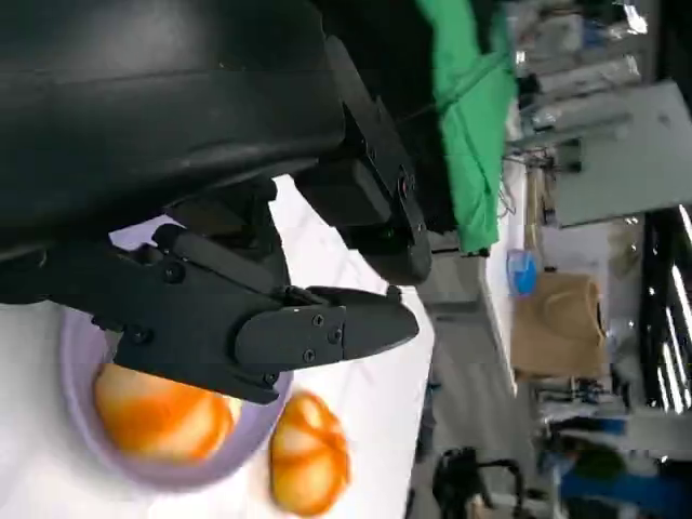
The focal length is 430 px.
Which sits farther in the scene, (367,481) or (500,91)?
(500,91)

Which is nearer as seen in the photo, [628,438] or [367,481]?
[367,481]

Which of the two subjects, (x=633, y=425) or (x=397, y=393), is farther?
(x=633, y=425)

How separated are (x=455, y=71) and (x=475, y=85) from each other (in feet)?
0.43

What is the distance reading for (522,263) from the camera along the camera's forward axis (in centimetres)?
127.8

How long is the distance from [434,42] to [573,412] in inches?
218.68

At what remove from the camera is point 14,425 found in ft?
0.69

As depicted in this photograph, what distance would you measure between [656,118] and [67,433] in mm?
1343

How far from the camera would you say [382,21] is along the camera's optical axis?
0.64 metres

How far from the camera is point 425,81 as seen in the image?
68.7cm

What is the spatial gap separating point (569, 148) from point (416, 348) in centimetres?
84.3

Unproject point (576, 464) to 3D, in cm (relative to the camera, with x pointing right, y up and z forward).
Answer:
(242.0, -219.6, 453.0)

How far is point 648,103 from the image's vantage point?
1.11 metres

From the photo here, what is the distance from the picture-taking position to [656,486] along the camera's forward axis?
4079mm

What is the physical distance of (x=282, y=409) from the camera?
0.36 metres

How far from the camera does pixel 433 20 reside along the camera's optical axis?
61.6cm

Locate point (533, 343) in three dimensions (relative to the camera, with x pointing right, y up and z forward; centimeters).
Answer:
(53.2, -24.1, 124.2)

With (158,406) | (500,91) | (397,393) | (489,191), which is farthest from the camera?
(500,91)

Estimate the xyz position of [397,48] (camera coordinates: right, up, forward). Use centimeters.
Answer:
(7.1, 33.5, 66.3)

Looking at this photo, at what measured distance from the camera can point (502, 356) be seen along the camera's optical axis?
1.18 meters

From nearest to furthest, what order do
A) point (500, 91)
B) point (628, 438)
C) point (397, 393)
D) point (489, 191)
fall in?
point (397, 393)
point (489, 191)
point (500, 91)
point (628, 438)

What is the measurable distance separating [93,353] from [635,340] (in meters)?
5.89

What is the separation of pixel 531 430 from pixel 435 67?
209.98 inches
